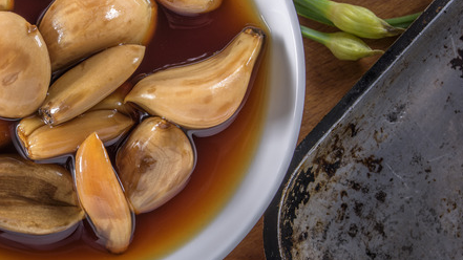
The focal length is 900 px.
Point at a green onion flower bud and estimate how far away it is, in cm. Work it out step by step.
Pixel: (340, 44)
Edges: (299, 28), (381, 52)
Size in pixels = sqrt((381 - 299)**2 + (52 - 28)**2) = 85 px
Real size ~ 2.1 cm
Depth = focal length * real size / size in pixels = 900 * 2.1 / 85 = 22.2 cm
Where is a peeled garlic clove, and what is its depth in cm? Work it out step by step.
Pixel: (203, 85)
Edges: (146, 111), (259, 55)
Size in pixels = sqrt((259 - 146)**2 + (111 - 55)**2) = 126 px
Real size ~ 2.9 cm
Depth = focal length * real size / size in pixels = 900 * 2.9 / 126 = 20.7 cm
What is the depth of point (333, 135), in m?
0.216
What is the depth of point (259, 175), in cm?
20.4
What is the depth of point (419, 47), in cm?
21.1
